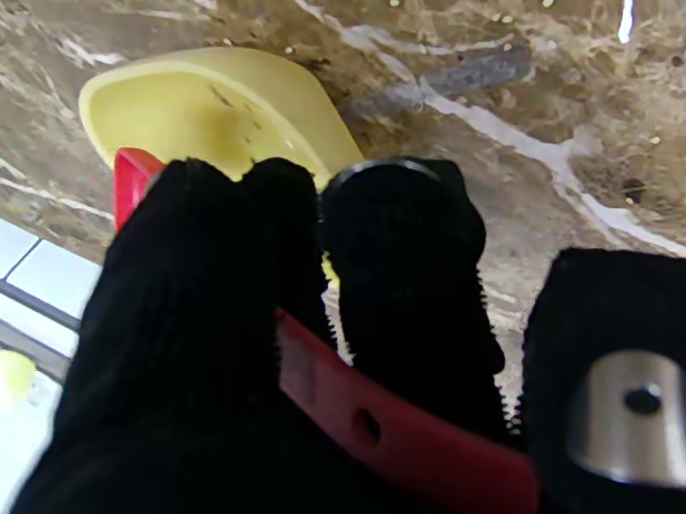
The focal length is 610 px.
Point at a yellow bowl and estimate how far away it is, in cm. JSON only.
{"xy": [260, 105], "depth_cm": 17.2}
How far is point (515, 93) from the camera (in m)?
0.18
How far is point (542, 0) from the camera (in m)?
0.15
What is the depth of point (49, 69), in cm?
25.4
